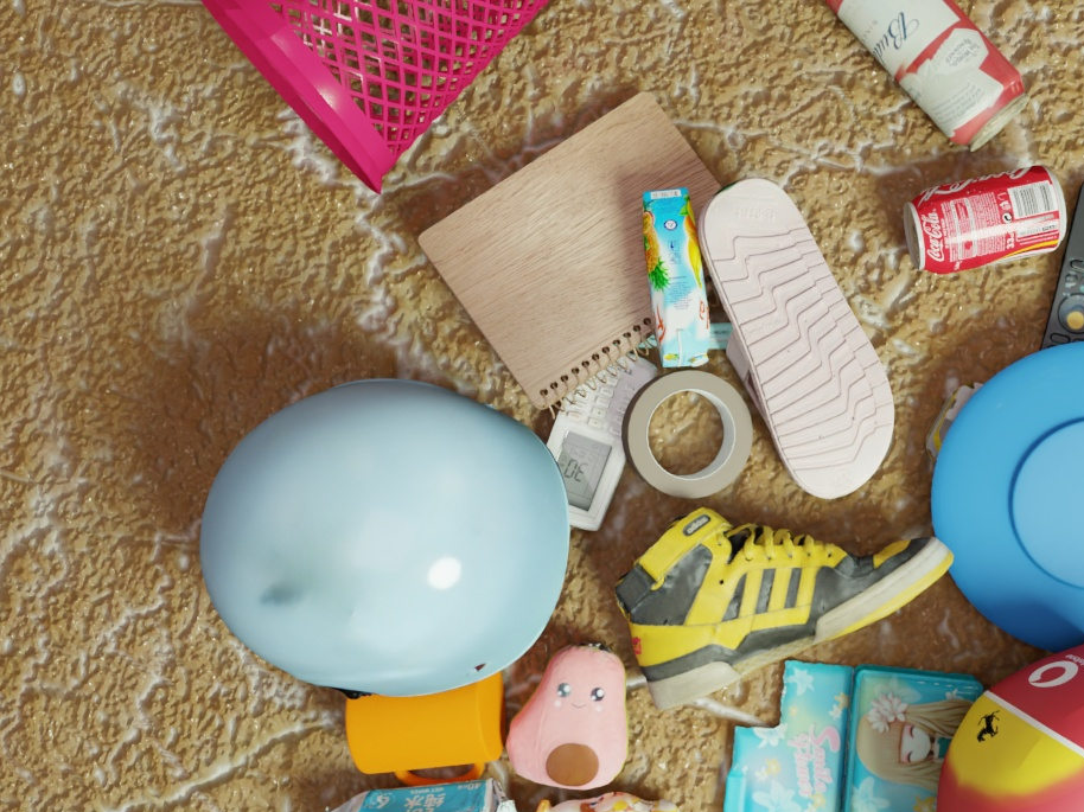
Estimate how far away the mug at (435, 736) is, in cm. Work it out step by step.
Edge pixels: (347, 746), (504, 719)
Actual span across the view ≈ 11.8 cm
Span in pixels = √((504 - 347)² + (746 - 719)²) = 159 px
Focal length ≈ 1090 px
Distance = focal length × actual span / span in pixels = 1090 × 11.8 / 159 = 80.9 cm
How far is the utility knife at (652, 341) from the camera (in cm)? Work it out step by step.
Edge pixels: (642, 335), (730, 335)
Actual span across the view ≈ 6.7 cm
Span in pixels = 730 - 642 = 88 px
Distance = focal length × actual span / span in pixels = 1090 × 6.7 / 88 = 83.0 cm
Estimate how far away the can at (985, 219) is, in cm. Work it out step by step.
Edge pixels: (906, 238), (1065, 204)
Actual span across the view ≈ 11.9 cm
Span in pixels = √((1065 - 906)² + (238 - 204)²) = 163 px
Distance = focal length × actual span / span in pixels = 1090 × 11.9 / 163 = 79.6 cm
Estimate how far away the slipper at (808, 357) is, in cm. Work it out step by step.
Edge pixels: (717, 192), (867, 481)
Actual span across the view ≈ 23.9 cm
Span in pixels = √((867 - 717)² + (481 - 192)²) = 326 px
Distance = focal length × actual span / span in pixels = 1090 × 23.9 / 326 = 79.9 cm
